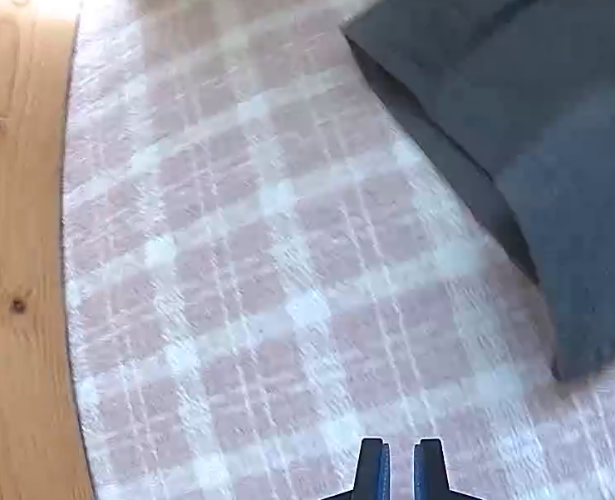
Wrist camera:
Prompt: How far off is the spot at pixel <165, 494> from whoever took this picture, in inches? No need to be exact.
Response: 6 in

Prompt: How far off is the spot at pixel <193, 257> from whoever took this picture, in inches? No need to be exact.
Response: 7 in

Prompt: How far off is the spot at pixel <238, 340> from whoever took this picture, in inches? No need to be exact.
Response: 6 in

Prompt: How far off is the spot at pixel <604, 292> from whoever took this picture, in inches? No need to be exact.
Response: 5 in

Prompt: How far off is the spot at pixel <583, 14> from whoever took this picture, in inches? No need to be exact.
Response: 6 in

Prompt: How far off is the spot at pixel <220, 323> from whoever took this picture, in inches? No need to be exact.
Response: 7 in

